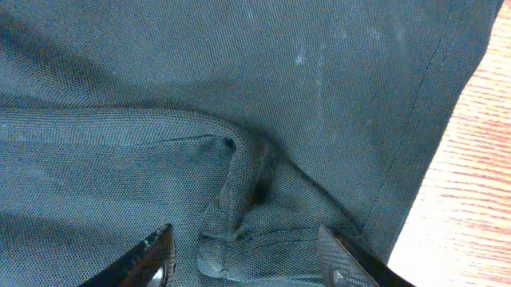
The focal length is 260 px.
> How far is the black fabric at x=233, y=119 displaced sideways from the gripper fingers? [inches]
0.3 to the left
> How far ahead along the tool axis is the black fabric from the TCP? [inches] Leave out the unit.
1.4
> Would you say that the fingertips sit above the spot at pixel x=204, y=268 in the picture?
yes
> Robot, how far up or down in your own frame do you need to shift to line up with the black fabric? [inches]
1.3 up
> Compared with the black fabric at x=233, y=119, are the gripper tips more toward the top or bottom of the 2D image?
bottom
